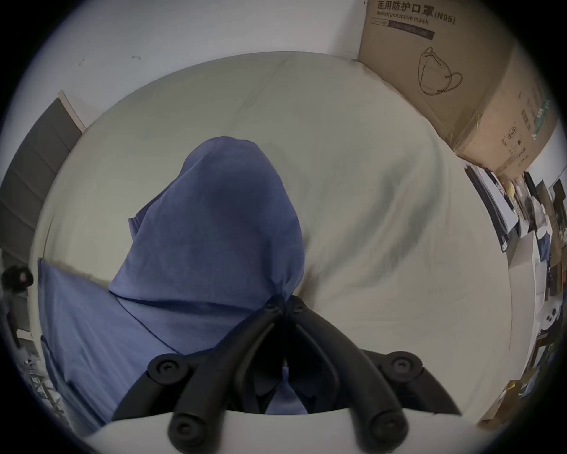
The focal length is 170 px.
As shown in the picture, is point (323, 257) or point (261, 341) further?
point (323, 257)

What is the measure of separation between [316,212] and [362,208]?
0.040 metres

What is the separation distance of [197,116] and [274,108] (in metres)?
0.110

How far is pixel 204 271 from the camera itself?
11.0cm

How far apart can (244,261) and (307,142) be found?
0.128 meters

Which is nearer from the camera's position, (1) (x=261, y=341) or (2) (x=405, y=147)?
(1) (x=261, y=341)

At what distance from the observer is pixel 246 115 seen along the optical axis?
179mm

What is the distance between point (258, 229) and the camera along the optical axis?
12.3 cm

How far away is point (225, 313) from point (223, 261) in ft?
0.121

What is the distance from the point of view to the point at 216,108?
192mm

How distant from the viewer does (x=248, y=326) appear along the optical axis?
0.071m

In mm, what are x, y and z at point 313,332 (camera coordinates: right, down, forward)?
(13, 47, 65)

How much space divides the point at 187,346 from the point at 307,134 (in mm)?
221

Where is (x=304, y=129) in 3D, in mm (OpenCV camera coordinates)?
(23, -108, 165)

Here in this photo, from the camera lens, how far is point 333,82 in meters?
0.241

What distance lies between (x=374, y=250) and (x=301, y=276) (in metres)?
0.058

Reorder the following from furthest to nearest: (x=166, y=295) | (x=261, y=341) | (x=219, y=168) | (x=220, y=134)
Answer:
(x=220, y=134) → (x=219, y=168) → (x=166, y=295) → (x=261, y=341)

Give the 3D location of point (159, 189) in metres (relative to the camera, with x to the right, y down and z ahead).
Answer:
(-0.123, -0.038, 0.135)

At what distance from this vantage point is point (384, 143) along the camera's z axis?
0.163 meters

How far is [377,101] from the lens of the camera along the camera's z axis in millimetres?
218

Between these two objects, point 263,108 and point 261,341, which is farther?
point 263,108

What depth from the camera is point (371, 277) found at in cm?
10.6

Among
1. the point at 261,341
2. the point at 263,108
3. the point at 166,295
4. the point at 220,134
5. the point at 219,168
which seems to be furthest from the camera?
the point at 263,108
